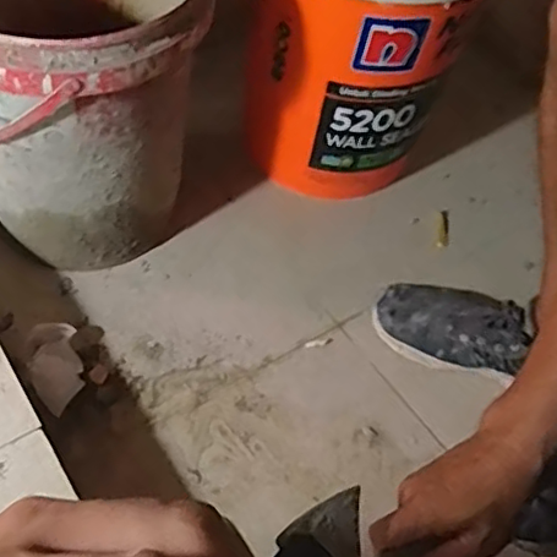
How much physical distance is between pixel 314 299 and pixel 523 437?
40.8 cm

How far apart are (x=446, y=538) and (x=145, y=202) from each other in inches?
20.21

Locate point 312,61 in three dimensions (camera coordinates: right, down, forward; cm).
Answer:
(3.9, -26.5, 87.5)

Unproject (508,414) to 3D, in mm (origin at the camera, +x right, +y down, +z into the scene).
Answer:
(181, 109, 587)

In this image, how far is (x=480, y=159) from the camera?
116.9 centimetres

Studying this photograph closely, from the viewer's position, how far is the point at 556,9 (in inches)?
27.21

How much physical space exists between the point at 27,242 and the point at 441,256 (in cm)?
56.9

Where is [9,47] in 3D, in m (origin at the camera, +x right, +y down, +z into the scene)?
(-0.247, -0.213, 0.615)

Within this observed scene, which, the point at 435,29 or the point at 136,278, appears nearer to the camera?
the point at 435,29

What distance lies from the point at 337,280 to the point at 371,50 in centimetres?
29.5

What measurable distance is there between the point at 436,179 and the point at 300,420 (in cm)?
46.1

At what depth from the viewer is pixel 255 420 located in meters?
0.830

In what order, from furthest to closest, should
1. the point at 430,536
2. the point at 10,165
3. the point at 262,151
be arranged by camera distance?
the point at 262,151 → the point at 10,165 → the point at 430,536

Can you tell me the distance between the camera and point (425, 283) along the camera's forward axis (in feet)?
3.228

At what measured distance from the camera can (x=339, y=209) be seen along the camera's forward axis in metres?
1.023

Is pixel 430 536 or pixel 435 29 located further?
pixel 435 29

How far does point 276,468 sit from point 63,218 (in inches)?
15.31

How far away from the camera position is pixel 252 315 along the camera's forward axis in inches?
36.04

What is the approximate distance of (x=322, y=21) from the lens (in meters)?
0.822

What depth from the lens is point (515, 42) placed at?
3.857ft

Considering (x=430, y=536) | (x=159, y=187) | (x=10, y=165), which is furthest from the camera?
(x=159, y=187)

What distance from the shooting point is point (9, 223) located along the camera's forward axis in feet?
2.868
